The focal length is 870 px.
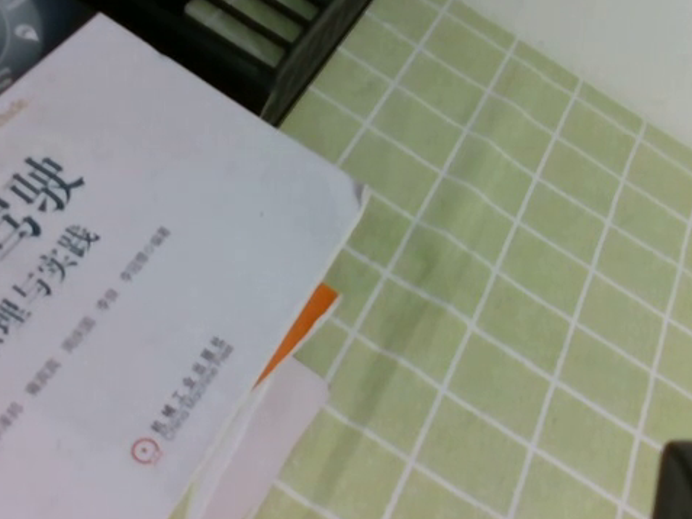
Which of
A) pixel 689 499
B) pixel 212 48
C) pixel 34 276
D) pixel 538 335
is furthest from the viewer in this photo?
pixel 538 335

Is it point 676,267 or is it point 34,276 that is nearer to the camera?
point 34,276

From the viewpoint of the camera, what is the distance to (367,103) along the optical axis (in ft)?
1.562

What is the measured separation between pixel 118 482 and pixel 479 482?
0.201 meters

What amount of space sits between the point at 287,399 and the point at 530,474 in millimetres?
116

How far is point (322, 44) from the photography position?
408 mm

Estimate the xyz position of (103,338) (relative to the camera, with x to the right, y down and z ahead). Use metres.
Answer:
(-0.063, 0.021, 0.230)

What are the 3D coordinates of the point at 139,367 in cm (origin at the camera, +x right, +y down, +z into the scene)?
(-5.3, 2.8, 22.9)

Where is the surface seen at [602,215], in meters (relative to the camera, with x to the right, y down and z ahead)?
(0.146, -0.025, 0.498)

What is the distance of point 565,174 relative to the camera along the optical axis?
505mm

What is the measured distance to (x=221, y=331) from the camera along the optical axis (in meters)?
0.243

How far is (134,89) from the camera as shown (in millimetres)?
275

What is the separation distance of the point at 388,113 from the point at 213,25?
0.104 metres

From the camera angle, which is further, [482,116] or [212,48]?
[482,116]

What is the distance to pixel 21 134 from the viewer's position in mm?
252

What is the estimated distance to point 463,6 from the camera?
0.553 meters

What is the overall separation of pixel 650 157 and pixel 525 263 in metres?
0.144

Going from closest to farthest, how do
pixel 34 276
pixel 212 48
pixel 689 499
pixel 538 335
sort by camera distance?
1. pixel 689 499
2. pixel 34 276
3. pixel 212 48
4. pixel 538 335

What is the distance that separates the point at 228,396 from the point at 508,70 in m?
0.362

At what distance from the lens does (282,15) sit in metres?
0.493

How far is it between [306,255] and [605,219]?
281mm

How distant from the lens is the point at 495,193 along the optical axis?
475 millimetres

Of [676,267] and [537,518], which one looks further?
[676,267]
